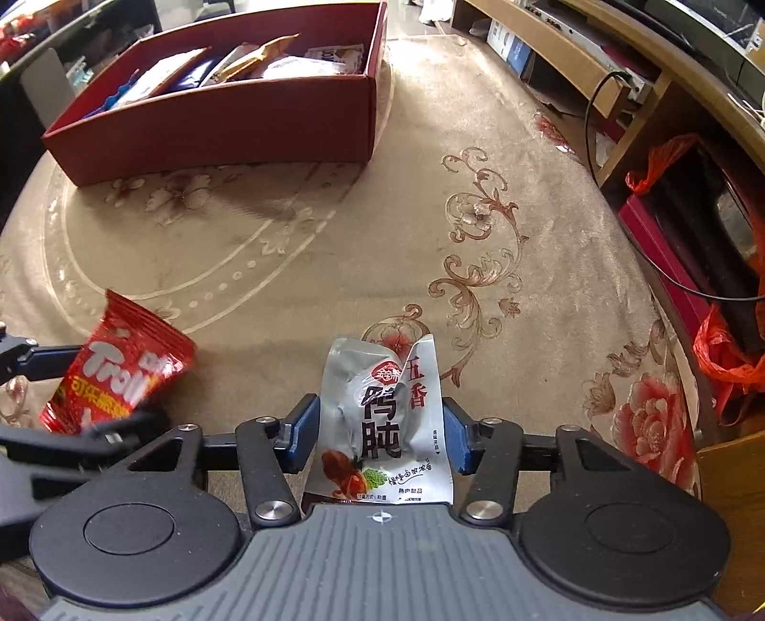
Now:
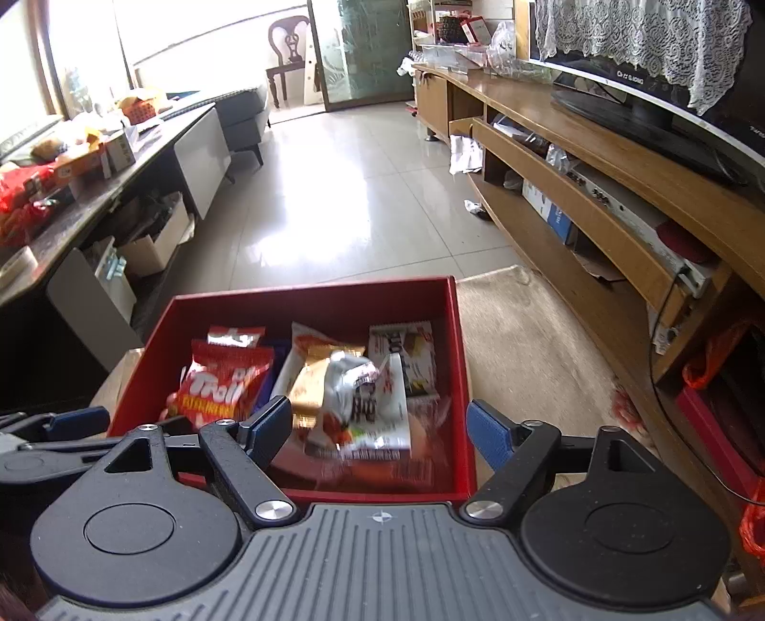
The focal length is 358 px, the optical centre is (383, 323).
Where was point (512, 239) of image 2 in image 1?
hidden
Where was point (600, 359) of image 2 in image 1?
[526, 95]
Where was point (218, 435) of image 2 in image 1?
on the gripper
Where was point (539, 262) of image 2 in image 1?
hidden
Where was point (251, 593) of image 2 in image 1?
on the gripper
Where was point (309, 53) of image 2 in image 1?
out of view
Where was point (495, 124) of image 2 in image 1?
out of view
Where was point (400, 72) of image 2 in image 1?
out of view
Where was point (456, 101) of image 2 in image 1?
out of view
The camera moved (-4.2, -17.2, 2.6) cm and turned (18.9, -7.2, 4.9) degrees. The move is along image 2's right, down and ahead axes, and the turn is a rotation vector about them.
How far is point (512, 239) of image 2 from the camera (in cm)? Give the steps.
Same point in image 1: hidden, so can't triangulate
Depth by eye ≈ 69.6 cm
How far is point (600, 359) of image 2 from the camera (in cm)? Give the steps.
Same point in image 1: (526, 95)
Lens distortion: too large to triangulate
Depth by eye ≈ 29.2 cm
